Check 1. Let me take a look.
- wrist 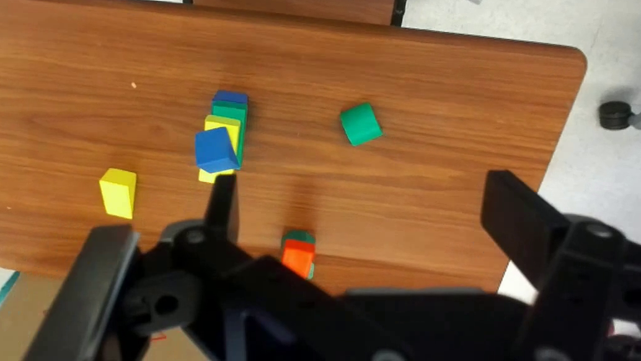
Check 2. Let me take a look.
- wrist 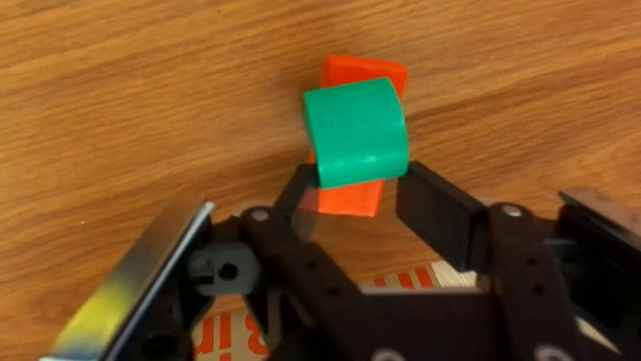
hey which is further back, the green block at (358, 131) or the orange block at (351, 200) The orange block
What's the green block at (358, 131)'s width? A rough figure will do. About 31 mm
